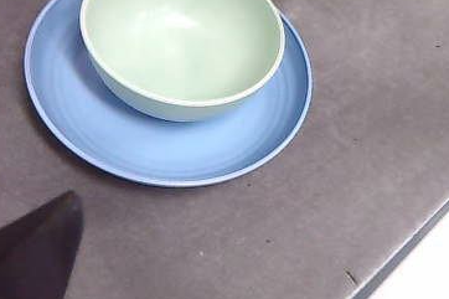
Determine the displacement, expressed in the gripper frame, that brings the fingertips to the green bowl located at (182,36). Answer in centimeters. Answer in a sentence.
It's 9.2 cm left, 6.6 cm down and 33.9 cm forward in the gripper's frame.

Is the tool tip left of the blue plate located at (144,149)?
no

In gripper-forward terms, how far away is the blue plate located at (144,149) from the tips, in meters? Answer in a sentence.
The fingertips would draw even with the blue plate located at (144,149) after a forward move of 0.245 m.

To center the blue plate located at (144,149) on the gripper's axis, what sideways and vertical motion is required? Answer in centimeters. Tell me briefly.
The gripper should go 10.5 cm left and 12.0 cm down.

